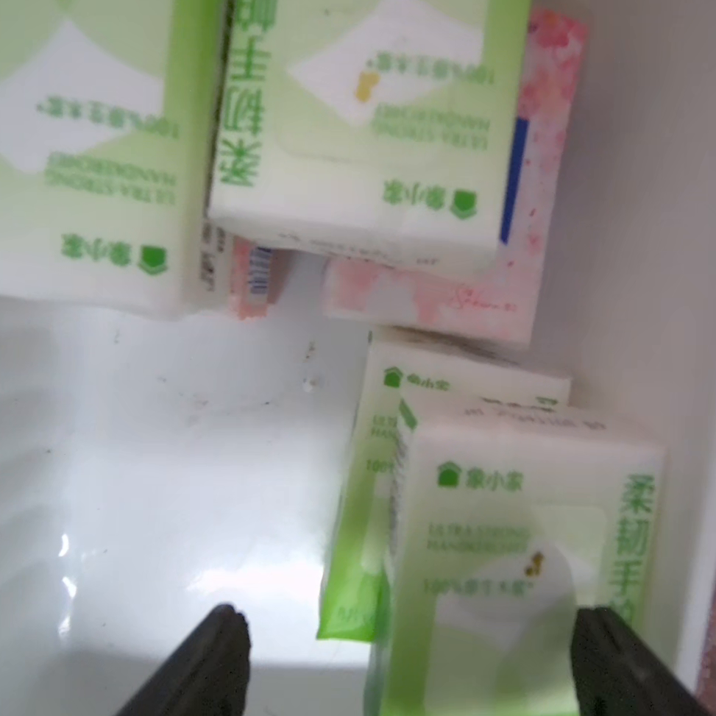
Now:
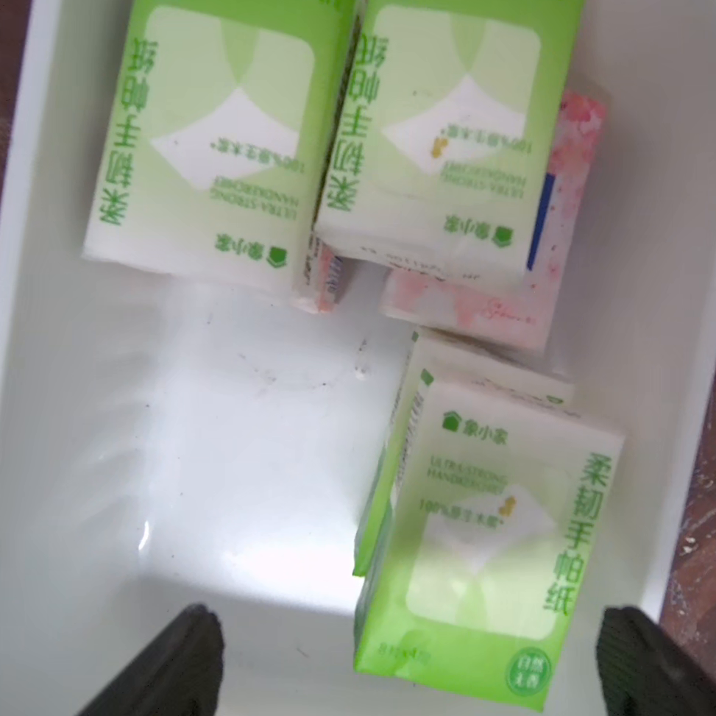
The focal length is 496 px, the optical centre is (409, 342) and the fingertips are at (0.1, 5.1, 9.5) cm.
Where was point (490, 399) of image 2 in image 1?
[493, 434]
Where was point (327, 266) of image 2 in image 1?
[245, 260]
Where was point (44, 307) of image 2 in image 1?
out of view
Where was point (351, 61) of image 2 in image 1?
out of view
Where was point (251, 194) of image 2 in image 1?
[104, 174]
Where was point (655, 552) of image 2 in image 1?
[695, 569]
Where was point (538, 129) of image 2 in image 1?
[501, 50]
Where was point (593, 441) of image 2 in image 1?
[629, 461]
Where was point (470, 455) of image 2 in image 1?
[479, 512]
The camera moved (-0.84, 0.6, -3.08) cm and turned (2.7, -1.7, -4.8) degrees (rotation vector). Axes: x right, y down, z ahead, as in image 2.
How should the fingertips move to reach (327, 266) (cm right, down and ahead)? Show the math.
Match in image 1: (245, 260)
Lens distortion: small
With the camera's turn undone = (245, 260) rotated by (-2.7, 1.7, 4.8) degrees = (269, 272)
Parallax in x = 269 - 327 = -58 px
Pixels from centre = 269 - 409 = -140 px
Depth = (focal length * move right - pixels from centre * move ahead) / parallax = (496 * (-0.84) - (-140) * (-3.08)) / (-58) = (-416.64 - 431.2) / (-58) = -847.84 / (-58) = 14.6 cm
Right of the camera = (x - centre x) * depth / focal length = (327 - 409) * 14.6 / 496 = -2.4 cm
Down from the camera = (y - centre y) * depth / focal length = (266 - 342) * 14.6 / 496 = -2.2 cm
From the fingertips = (right, down, depth) - fingertips = (-2.4, -2.2, 14.6) - (0.1, 5.1, 9.5) = (-2.5, -7.3, 5.1) cm
If I closed now, would that point be between the fingertips? no
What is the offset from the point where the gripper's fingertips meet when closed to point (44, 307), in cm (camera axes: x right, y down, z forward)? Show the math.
Match in image 1: out of view, so can't triangulate
Depth by eye ~ 11.6 cm
Right of the camera = (x - centre x) * depth / focal length = (44 - 409) * 11.6 / 496 = -8.5 cm
Down from the camera = (y - centre y) * depth / focal length = (307 - 342) * 11.6 / 496 = -0.8 cm
From the fingertips = (right, down, depth) - fingertips = (-8.5, -0.8, 11.6) - (0.1, 5.1, 9.5) = (-8.6, -5.9, 2.1) cm
If I closed now, would that point be between the fingertips? no
